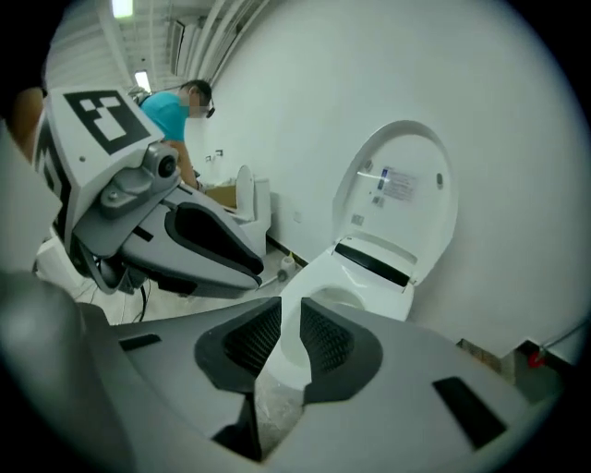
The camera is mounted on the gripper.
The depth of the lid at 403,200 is 17.1 inches.
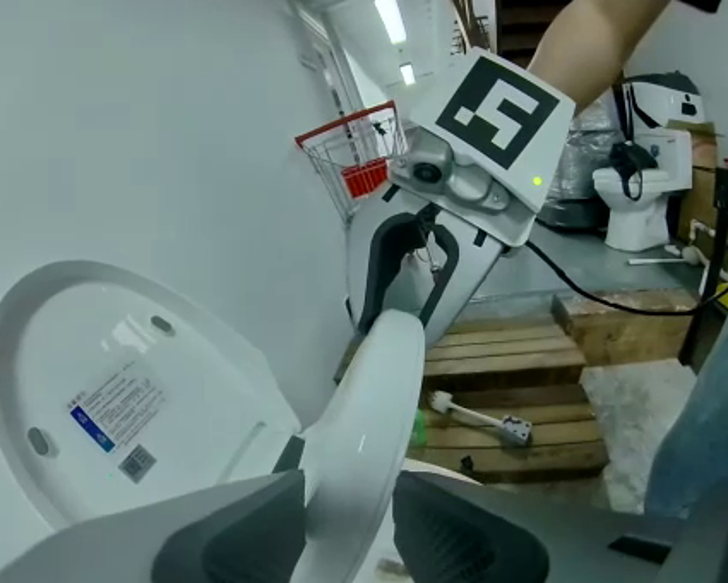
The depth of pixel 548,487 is 23.4 inches.
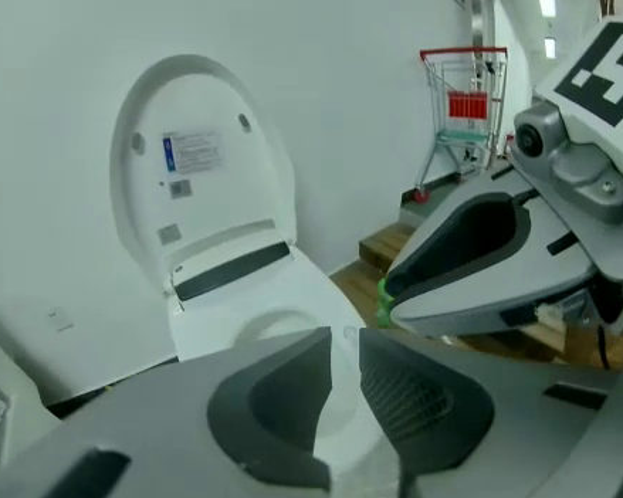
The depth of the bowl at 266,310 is 20.8 inches.
